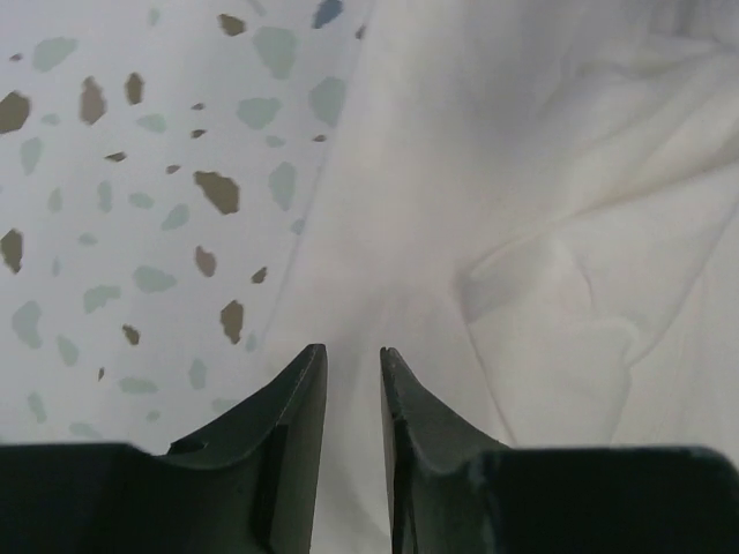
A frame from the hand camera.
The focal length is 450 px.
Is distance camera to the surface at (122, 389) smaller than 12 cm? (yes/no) no
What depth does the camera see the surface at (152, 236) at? 20.3 cm.
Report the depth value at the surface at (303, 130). Somewhere near 19.9 cm.
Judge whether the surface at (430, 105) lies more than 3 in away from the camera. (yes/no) yes
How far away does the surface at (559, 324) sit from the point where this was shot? Roughly 19.9 cm from the viewpoint.
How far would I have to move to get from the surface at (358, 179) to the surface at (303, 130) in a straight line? Just about 3.3 cm.
